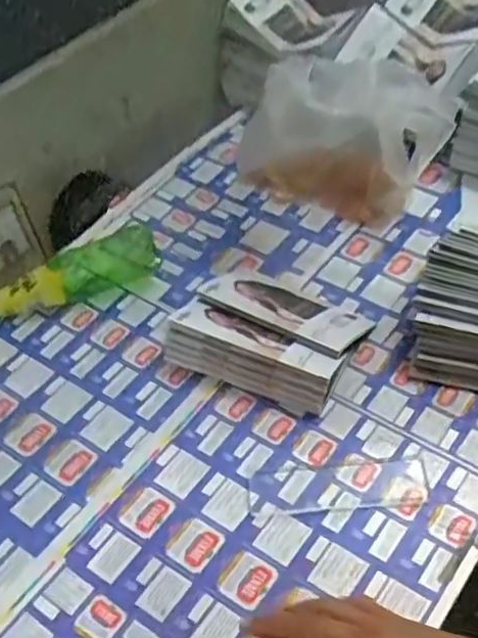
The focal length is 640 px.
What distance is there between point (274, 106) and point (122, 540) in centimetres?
48.2

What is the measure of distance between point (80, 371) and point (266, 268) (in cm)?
25.1

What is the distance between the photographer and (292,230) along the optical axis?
0.84m

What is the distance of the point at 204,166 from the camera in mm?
936

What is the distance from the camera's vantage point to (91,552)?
0.55m

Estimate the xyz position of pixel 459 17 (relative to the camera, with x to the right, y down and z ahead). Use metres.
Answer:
(0.313, -0.412, 0.984)

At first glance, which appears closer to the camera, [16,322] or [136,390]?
[136,390]

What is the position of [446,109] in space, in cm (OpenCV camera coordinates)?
(23.0, -22.2, 74.8)

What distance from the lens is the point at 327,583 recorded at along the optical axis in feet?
1.67

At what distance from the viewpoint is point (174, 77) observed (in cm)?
104.4

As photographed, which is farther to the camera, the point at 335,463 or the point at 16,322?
the point at 16,322

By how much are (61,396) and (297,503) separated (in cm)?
28.3

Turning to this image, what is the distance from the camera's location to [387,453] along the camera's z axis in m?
0.59

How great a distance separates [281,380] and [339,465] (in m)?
0.10

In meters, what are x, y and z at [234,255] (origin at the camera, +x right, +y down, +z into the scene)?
(-0.005, -0.071, 0.807)

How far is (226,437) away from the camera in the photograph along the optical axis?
62.6cm

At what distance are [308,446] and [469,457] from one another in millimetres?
155

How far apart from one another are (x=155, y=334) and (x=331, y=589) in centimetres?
34.8

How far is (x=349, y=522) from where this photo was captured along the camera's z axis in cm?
54.7

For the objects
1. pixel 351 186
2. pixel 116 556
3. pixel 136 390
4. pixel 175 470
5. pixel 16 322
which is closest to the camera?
pixel 116 556

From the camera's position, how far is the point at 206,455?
61.1 cm

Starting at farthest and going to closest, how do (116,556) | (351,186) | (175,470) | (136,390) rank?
(351,186) → (136,390) → (175,470) → (116,556)

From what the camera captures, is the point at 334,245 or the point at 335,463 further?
the point at 334,245
